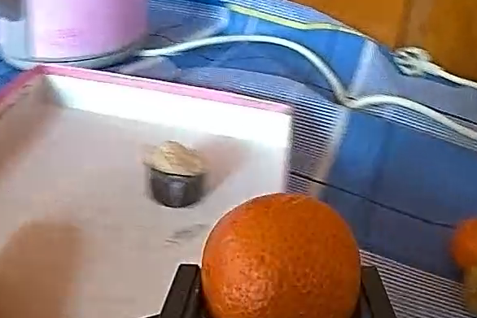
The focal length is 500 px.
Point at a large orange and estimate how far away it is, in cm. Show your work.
Location: (281, 261)
Endpoints: (202, 277), (359, 277)
Apparent size = 359 - 202 = 157 px
True size ≈ 3.4 cm
Depth = focal length · true size / apparent size = 500 · 3.4 / 157 = 10.8 cm
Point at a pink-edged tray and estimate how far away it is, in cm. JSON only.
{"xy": [41, 180], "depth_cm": 27.1}
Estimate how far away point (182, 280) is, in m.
0.109
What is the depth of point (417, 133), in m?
0.386
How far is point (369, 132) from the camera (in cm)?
37.4
